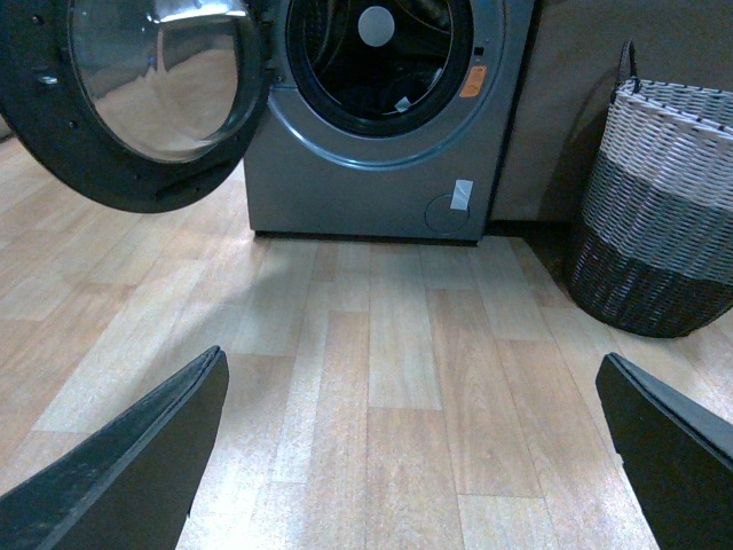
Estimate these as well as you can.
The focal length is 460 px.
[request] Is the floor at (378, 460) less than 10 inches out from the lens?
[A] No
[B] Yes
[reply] [A]
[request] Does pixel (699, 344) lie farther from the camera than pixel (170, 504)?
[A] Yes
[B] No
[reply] [A]
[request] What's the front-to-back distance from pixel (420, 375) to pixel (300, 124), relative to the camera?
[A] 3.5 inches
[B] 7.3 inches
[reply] [B]
